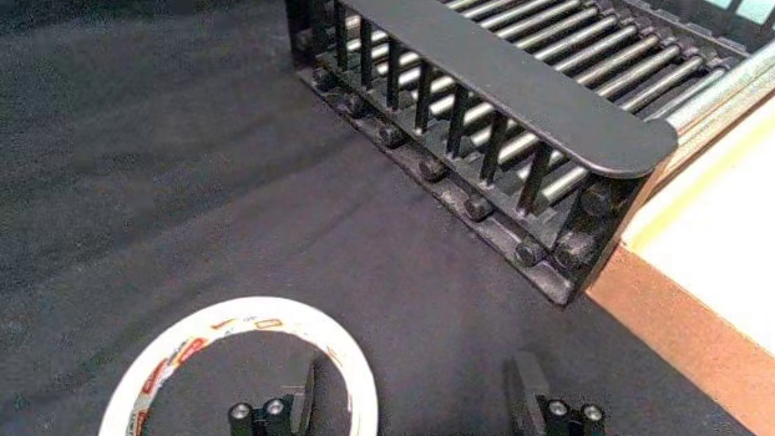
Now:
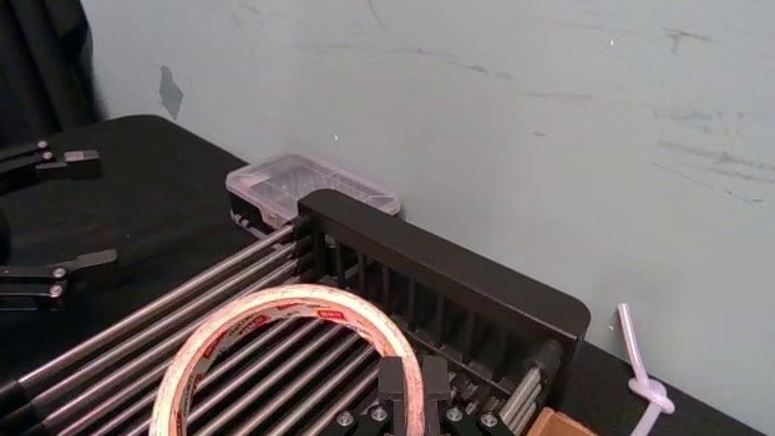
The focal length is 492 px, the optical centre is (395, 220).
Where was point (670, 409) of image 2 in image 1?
out of view
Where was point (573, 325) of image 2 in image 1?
out of view
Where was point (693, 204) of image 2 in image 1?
out of view
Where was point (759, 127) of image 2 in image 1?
out of view
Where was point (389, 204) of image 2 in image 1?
out of view
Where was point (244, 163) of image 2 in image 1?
out of view
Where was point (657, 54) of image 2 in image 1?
out of view
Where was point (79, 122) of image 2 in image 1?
out of view
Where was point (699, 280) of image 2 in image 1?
out of view
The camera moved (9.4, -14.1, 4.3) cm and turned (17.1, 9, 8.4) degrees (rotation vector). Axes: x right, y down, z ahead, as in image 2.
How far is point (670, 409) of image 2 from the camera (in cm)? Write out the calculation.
Same point in image 1: out of view, so can't triangulate
Estimated depth ≈ 31.6 cm
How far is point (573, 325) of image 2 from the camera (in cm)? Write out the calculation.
Same point in image 1: out of view, so can't triangulate
Estimated depth ≈ 26.2 cm
